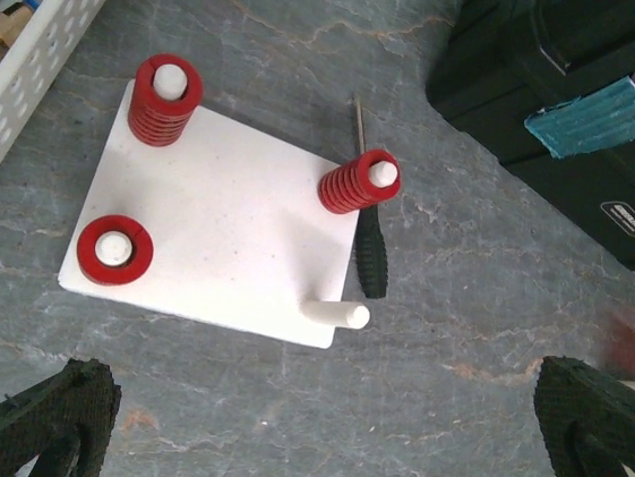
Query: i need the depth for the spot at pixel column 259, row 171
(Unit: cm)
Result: 28.3 cm
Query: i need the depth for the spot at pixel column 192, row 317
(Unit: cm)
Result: 25.5 cm
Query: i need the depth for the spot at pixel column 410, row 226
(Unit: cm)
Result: 34.0 cm
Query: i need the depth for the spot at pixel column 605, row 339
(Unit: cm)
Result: 42.2 cm
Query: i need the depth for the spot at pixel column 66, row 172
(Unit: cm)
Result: 24.5 cm
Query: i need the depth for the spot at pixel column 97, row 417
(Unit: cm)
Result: 8.8 cm
